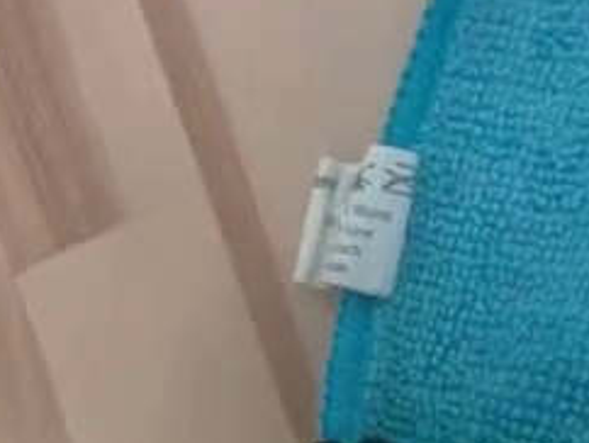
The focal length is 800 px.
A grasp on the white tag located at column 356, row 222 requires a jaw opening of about 1.5 cm.
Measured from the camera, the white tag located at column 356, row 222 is 11.7 cm away.
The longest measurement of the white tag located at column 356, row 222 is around 2.1 cm.
